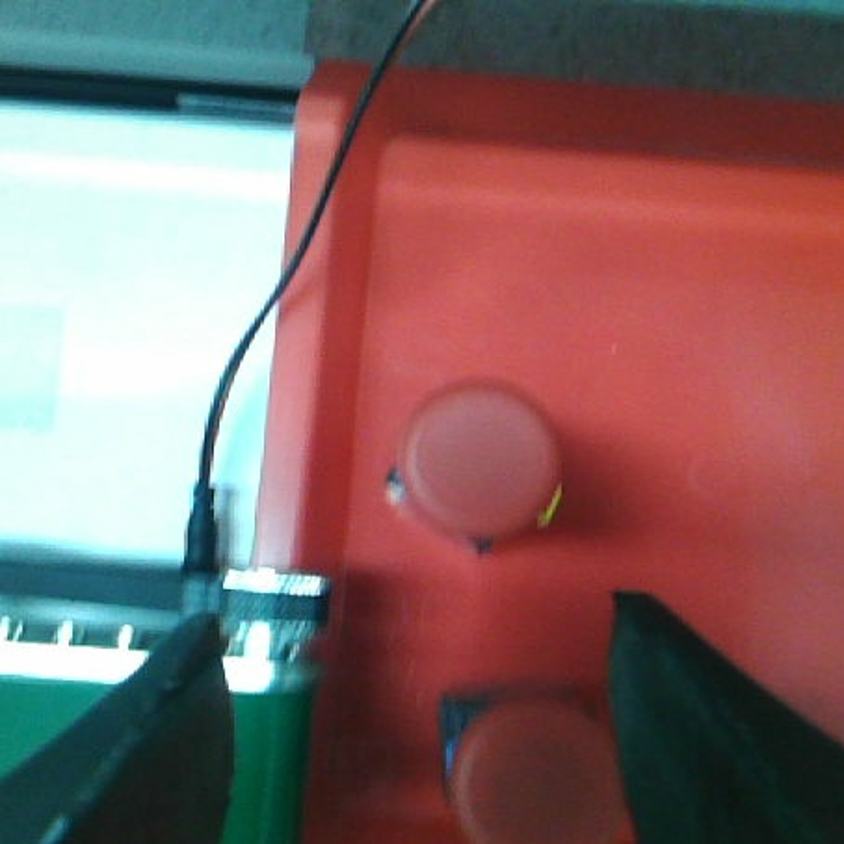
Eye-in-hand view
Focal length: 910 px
to reach the red tray at x=744, y=296 the gripper should move how much each direction in its frame
Answer:
10 cm to the right, 1 cm up, 19 cm forward
